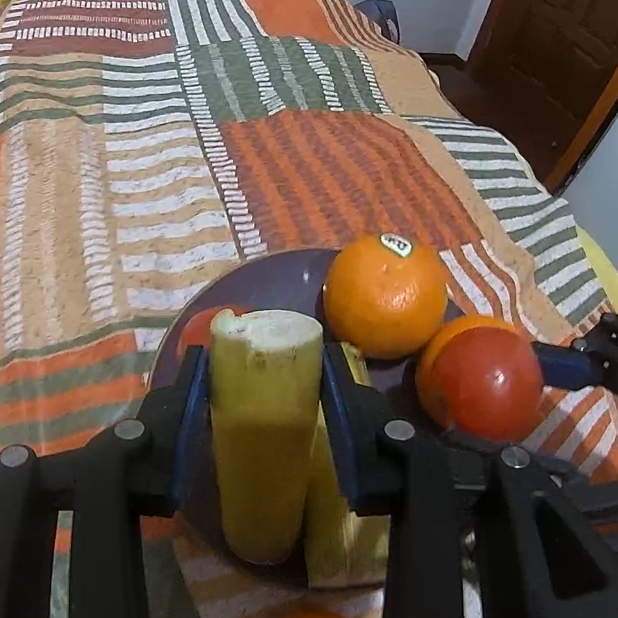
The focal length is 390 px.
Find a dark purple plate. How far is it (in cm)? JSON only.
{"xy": [288, 280], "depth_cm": 22.5}
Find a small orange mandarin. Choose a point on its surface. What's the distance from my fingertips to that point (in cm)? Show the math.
Where the fingertips would meet: at (266, 358), depth ≈ 13.1 cm
Small orange mandarin: at (384, 292), depth ≈ 18.1 cm
Ahead = object depth - fingertip depth = 18.1 - 13.1 = 5.0 cm
Right of the fingertips ≈ 5.6 cm
Down from the fingertips ≈ -1.8 cm
Distance = √(ahead² + right² + down²) = √(5.0² + 5.6² + (-1.8)²) = 7.7 cm
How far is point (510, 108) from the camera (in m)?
1.662
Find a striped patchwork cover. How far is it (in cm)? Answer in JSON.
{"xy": [118, 136], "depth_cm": 29.1}
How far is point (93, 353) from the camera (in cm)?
18.9
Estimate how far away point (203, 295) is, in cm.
21.2
